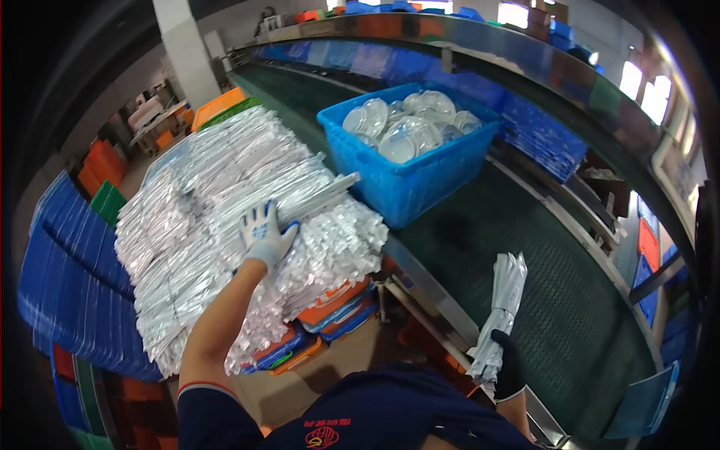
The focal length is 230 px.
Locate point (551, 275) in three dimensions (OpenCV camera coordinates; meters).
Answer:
(0.618, 0.127, 0.559)

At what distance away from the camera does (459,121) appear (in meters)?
0.633

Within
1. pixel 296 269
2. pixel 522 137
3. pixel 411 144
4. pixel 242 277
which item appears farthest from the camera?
pixel 522 137

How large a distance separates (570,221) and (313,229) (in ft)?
3.136

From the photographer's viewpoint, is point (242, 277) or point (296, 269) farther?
point (296, 269)

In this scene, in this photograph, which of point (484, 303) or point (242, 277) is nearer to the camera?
point (242, 277)

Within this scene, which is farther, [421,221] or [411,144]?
[421,221]

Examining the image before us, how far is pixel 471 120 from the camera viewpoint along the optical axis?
25.22 inches

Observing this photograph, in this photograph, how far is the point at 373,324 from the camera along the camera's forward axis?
53.45 inches

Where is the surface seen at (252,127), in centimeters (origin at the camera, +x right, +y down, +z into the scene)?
(-35.0, -34.5, 60.5)

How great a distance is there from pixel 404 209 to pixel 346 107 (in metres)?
0.397

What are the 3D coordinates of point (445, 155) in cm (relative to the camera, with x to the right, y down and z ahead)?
(21.0, -20.6, 53.5)

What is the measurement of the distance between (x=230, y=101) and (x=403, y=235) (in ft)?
4.320

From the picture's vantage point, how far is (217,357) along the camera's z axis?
0.867 ft

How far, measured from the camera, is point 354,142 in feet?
1.765

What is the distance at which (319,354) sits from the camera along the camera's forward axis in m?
1.306

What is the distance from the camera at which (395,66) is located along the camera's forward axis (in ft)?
3.628

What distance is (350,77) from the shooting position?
1.786 meters

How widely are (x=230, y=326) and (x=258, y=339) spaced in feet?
0.742

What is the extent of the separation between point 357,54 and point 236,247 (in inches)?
59.90

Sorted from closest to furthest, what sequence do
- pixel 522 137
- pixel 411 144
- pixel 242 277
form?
1. pixel 242 277
2. pixel 411 144
3. pixel 522 137

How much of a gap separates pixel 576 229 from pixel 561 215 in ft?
0.303

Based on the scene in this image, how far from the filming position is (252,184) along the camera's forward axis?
0.589 meters
